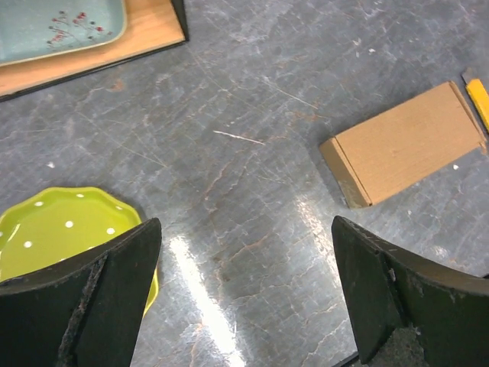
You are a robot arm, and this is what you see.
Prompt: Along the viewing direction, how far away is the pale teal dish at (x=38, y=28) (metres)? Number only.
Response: 0.348

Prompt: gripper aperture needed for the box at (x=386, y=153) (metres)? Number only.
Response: 0.091

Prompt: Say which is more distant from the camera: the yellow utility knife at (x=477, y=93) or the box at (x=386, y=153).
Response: yellow utility knife

